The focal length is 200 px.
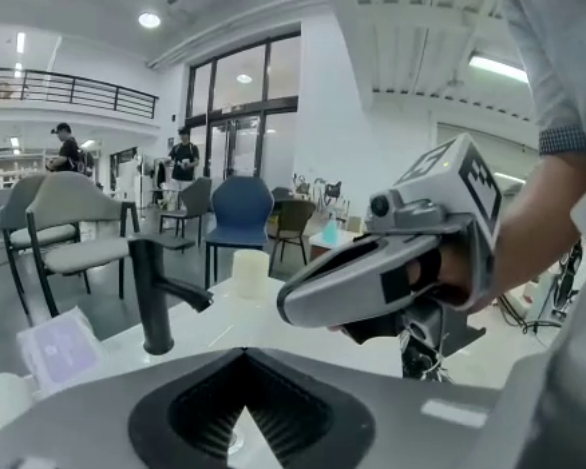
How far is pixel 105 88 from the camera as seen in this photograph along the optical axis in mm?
3150

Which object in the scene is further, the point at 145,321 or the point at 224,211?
the point at 224,211

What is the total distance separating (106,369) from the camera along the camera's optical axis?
0.387 feet

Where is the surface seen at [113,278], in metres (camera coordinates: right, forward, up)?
(-1.324, 1.101, -0.320)

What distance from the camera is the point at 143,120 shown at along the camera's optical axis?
434.0cm

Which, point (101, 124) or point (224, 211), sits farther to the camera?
point (101, 124)

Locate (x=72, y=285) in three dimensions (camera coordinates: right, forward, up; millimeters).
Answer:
(-1524, 862, -342)

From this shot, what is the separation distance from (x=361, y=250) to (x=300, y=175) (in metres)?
3.43

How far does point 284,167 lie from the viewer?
4.21 m

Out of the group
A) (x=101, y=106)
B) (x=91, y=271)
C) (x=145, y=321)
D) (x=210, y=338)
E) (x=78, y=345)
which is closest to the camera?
(x=78, y=345)

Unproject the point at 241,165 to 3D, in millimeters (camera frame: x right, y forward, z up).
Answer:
(-1173, 4595, 1682)

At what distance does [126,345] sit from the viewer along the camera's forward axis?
0.20m

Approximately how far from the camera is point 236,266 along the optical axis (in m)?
0.42

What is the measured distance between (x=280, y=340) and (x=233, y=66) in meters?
6.06

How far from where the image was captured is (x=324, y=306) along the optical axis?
112 millimetres

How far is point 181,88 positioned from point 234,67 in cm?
164.2

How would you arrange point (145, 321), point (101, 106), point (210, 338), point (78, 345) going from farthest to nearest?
1. point (101, 106)
2. point (210, 338)
3. point (145, 321)
4. point (78, 345)

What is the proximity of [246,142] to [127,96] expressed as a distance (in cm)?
377.0

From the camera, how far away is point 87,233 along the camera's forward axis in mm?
1973

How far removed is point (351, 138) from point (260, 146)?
196.7 centimetres

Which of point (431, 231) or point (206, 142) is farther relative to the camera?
point (206, 142)

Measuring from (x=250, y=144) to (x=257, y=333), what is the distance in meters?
4.75

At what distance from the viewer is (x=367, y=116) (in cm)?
323.4
